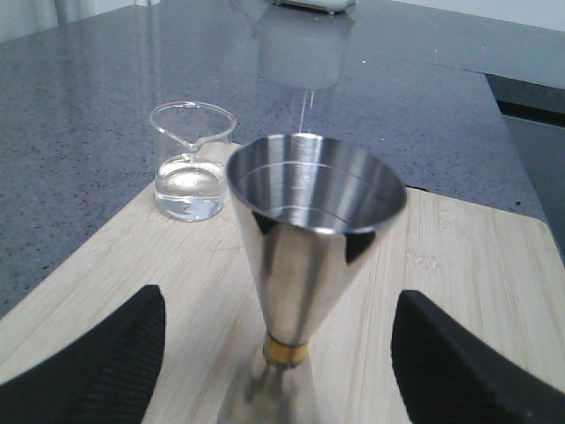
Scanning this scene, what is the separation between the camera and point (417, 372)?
99 mm

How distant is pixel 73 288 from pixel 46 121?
0.24 m

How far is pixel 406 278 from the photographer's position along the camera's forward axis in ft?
0.83

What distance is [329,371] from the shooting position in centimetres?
19.7

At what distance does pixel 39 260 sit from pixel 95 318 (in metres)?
0.08

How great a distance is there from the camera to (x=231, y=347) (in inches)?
7.94

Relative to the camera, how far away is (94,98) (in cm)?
45.1

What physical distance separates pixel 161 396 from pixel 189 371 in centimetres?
1.5

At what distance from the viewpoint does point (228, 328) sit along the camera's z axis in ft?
0.69

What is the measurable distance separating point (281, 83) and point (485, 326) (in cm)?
40.5

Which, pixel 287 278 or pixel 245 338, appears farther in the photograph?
pixel 245 338

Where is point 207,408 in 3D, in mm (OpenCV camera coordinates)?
(-30, 86, 176)

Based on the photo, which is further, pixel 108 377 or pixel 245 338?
pixel 245 338

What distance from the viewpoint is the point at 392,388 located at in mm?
194

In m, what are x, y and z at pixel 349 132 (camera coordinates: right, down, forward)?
(0.070, -0.066, 0.462)

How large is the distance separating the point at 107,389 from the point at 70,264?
0.17m

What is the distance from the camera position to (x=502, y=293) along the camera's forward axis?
0.832 feet

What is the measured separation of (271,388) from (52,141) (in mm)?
303

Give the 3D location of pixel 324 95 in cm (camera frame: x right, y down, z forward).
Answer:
(5.2, -12.2, 54.2)

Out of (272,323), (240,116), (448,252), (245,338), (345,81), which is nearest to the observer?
(272,323)

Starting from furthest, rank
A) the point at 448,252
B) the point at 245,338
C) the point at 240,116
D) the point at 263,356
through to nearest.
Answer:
the point at 240,116
the point at 448,252
the point at 245,338
the point at 263,356

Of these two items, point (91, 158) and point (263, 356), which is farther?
point (91, 158)

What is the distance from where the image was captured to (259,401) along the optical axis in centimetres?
16.9
